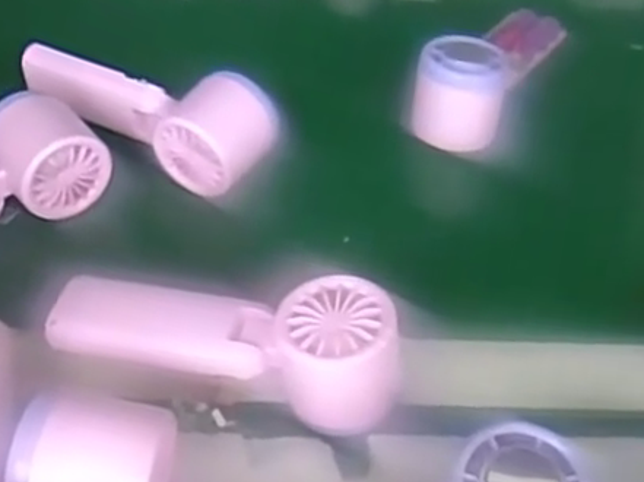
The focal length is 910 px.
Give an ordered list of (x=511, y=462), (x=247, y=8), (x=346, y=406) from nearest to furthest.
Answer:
(x=511, y=462), (x=346, y=406), (x=247, y=8)

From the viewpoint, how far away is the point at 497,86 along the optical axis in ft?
1.854

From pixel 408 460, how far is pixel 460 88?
0.829 feet

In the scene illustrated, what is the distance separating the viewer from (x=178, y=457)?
0.402 metres

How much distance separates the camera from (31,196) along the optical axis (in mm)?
507

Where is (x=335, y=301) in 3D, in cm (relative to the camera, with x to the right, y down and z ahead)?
(0.6, 2.8, 41.4)

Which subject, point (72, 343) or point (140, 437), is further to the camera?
point (72, 343)

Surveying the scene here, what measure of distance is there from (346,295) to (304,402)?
51 mm

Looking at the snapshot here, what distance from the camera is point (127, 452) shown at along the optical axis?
13.79 inches

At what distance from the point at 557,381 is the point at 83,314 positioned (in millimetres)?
247

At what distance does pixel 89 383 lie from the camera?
1.389 feet

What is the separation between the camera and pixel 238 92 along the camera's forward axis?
530mm

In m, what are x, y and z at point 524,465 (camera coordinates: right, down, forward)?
(0.077, 0.085, 0.341)

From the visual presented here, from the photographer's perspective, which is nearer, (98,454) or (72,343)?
(98,454)

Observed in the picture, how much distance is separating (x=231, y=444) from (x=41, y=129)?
8.58 inches

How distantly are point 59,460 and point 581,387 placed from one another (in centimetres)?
27.3

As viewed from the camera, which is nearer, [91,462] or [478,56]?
[91,462]

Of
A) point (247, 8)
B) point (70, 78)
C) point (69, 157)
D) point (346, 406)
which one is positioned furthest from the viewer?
point (247, 8)

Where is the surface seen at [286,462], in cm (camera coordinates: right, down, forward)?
(-1.6, 9.9, 40.5)

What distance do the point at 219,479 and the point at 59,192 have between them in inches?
8.01

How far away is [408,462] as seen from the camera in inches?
15.80

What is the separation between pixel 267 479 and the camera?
1.313ft

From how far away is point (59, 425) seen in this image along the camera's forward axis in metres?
0.349
